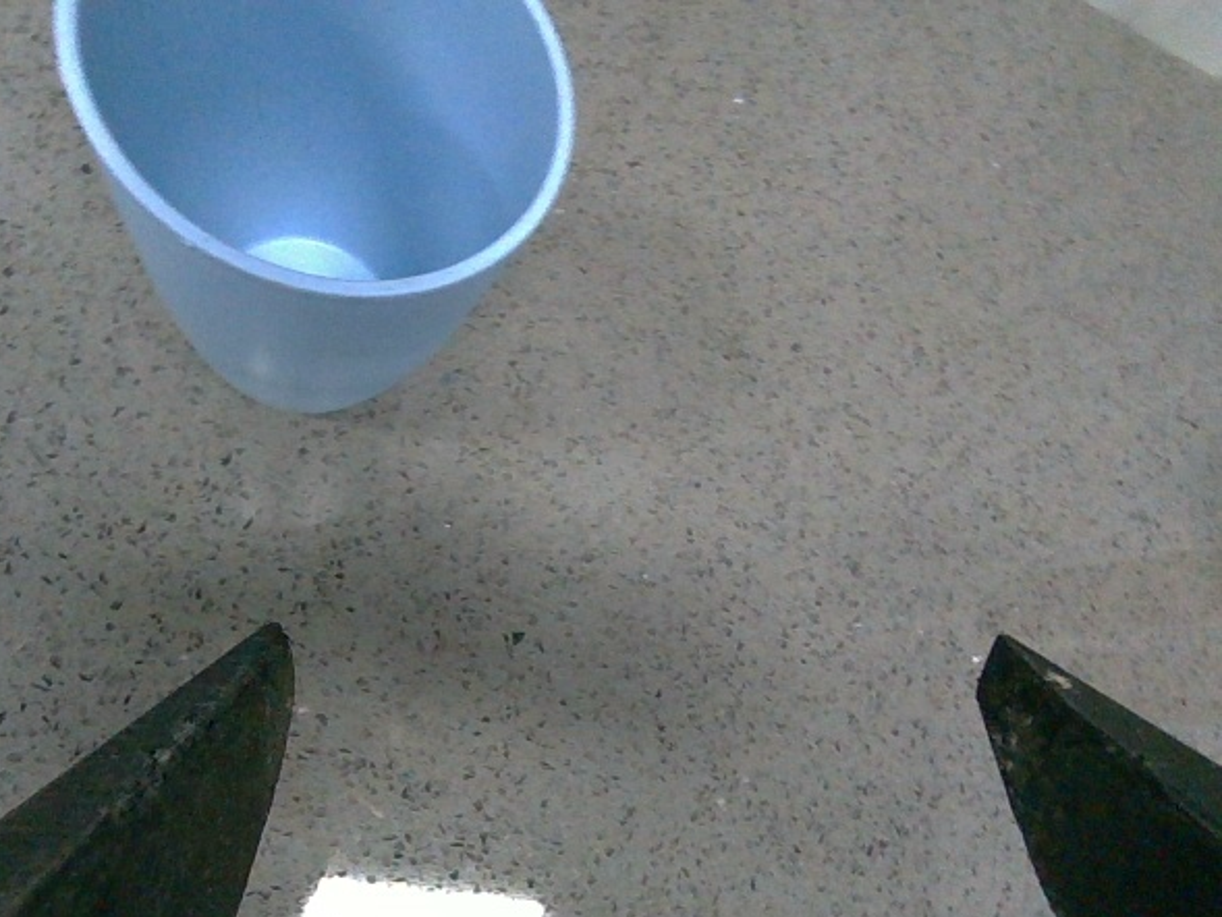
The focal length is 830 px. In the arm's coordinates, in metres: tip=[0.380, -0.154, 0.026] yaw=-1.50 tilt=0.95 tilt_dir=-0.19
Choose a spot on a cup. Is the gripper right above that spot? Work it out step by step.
Cup: pixel (330, 171)
Where the gripper would land: (417, 751)
Gap right in the image ≈ -0.043 m
Gap up in the image ≈ 0.130 m
Image right, in the arm's axes = (cos(yaw), sin(yaw)) = (cos(-1.50), sin(-1.50)) = (0.071, -0.997)
Image up, in the arm's axes = (-sin(yaw), cos(yaw)) = (0.997, 0.071)
Move = gap right × image right + gap up × image up = -0.043 × (0.071, -0.997) + 0.130 × (0.997, 0.071) = (0.127, 0.052) m
New position = tip + move = (0.380, -0.154) + (0.127, 0.052) = (0.507, -0.102) m
Length of the move = √(0.127² + 0.052²) = 0.137 m
Lined up (within 0.02 m)? 0.137 ≥ 0.02, so no
